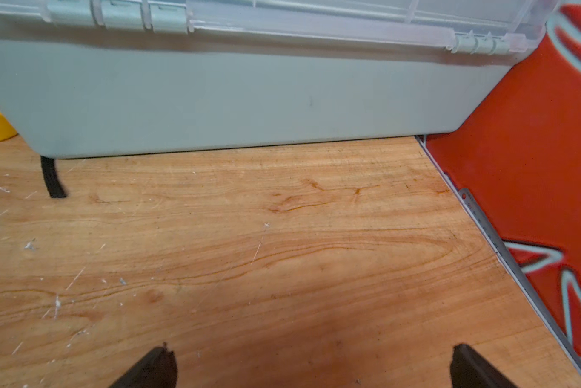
Question: Estimate the sideways and vertical offset of the grey box at x=219, y=95 from the gripper's line of sight.
Answer: Left 6.5 centimeters / up 5.9 centimeters.

Question: At what distance from the camera does the grey box at x=219, y=95 appear?
Answer: 20.0 centimeters.

